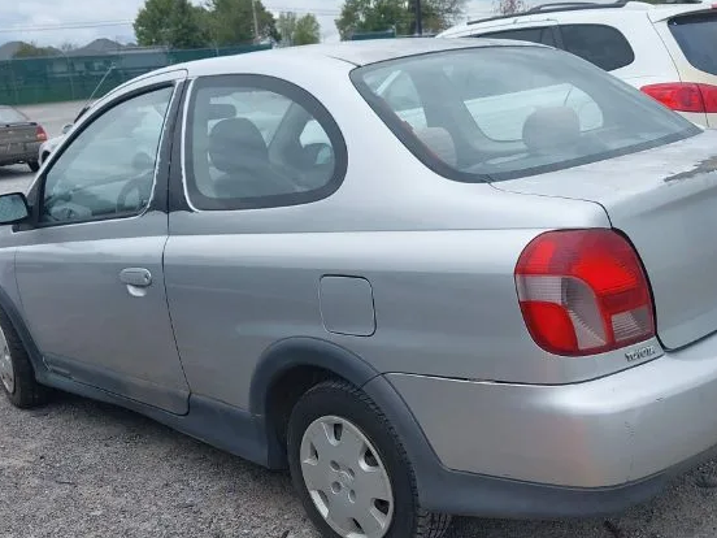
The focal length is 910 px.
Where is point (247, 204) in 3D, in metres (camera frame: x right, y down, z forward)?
(-0.39, -0.22, 3.24)

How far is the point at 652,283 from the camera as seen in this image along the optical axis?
246 cm

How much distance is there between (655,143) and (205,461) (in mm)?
2367

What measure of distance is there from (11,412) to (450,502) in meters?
3.20

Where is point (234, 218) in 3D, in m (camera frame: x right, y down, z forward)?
(-0.44, -0.18, 3.26)

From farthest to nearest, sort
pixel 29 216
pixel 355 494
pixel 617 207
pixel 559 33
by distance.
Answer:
pixel 559 33
pixel 29 216
pixel 355 494
pixel 617 207

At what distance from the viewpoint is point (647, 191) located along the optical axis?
2.53m

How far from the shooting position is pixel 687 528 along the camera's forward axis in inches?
123

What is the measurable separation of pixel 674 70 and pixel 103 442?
178 inches

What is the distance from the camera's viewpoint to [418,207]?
267 centimetres

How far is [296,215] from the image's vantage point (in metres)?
3.02

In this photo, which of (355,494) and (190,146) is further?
(190,146)

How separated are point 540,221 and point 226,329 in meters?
1.32

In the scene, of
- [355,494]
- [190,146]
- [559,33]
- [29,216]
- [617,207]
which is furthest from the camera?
[559,33]

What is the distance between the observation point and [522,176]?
275 centimetres

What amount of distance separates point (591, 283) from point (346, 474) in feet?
3.67

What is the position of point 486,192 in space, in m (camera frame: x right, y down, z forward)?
(0.36, -0.22, 2.60)

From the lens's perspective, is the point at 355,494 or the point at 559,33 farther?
the point at 559,33

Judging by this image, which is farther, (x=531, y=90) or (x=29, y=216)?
(x=29, y=216)

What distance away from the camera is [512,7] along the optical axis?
61.2 metres

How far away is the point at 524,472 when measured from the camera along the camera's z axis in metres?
2.48

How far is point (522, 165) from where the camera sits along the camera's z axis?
2.86 metres

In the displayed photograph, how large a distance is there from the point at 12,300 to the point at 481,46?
2680mm
